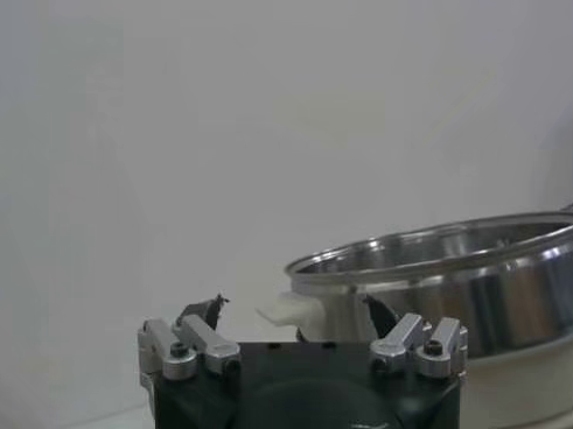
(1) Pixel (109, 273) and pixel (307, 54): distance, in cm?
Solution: 54.3
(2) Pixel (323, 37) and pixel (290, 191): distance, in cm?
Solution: 30.0
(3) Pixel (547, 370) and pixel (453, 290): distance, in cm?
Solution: 9.1
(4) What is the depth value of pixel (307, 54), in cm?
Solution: 72.5
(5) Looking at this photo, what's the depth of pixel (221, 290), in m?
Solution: 0.706
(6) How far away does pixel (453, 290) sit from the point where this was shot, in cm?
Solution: 27.6
